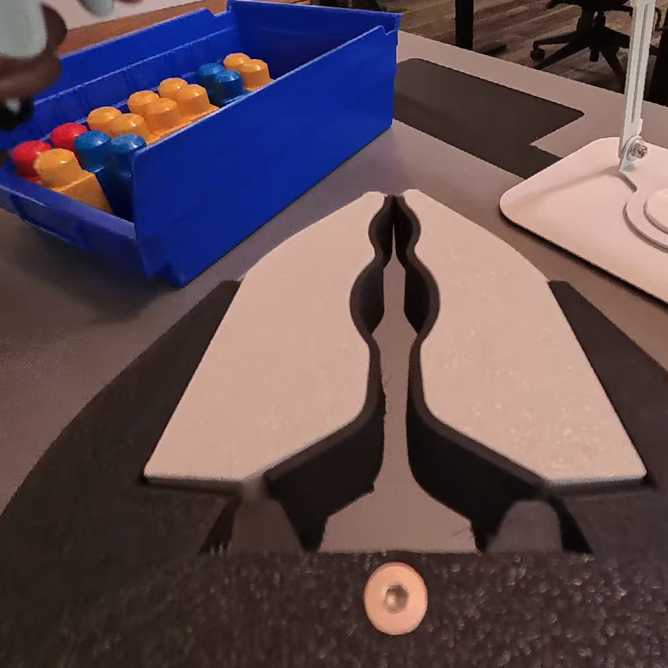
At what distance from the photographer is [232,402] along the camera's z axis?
7.9 cm

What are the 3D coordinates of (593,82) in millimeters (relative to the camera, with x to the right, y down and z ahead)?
(1178, -1134, 2067)

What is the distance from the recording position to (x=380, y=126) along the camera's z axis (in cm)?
45.8

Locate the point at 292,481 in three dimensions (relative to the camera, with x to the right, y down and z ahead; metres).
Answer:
(-0.004, 0.017, 0.071)

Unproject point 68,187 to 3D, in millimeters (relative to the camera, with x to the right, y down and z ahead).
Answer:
(-186, -109, 384)

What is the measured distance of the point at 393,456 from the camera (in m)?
0.252

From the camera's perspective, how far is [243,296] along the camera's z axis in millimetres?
95

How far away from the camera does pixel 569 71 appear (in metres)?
2.158

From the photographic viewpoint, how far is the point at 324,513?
3.19 inches

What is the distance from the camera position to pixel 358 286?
9.5 centimetres

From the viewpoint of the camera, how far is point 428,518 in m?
0.231

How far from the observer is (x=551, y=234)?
1.078ft
